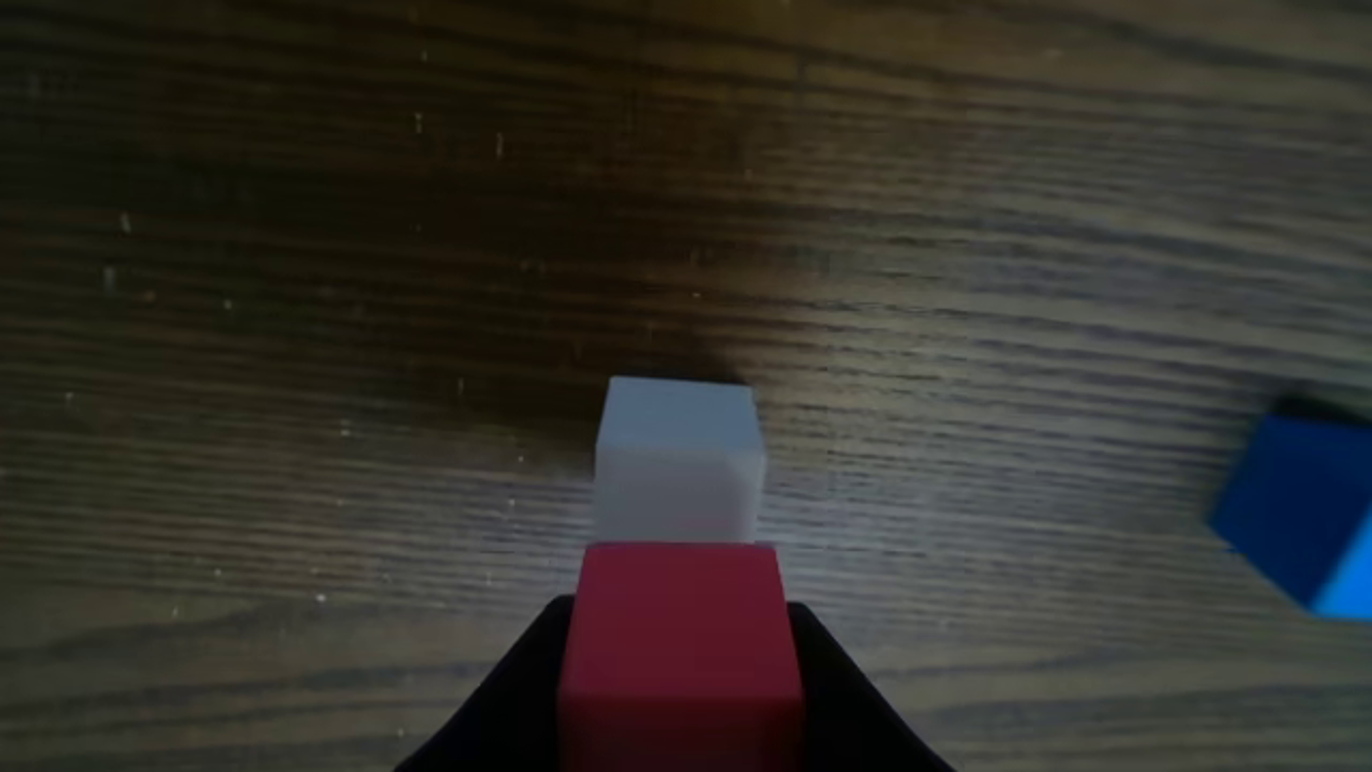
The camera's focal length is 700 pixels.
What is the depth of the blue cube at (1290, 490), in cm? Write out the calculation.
True size ≈ 3.6 cm
Edge pixels: (1290, 404), (1290, 597)
Size in the image = 597 − 404 = 193 px
Depth = focal length × true size ÷ size in the image = 700 × 3.6 ÷ 193 = 13.1 cm
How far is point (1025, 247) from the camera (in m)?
0.117
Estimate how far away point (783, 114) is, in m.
0.109
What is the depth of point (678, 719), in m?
0.072
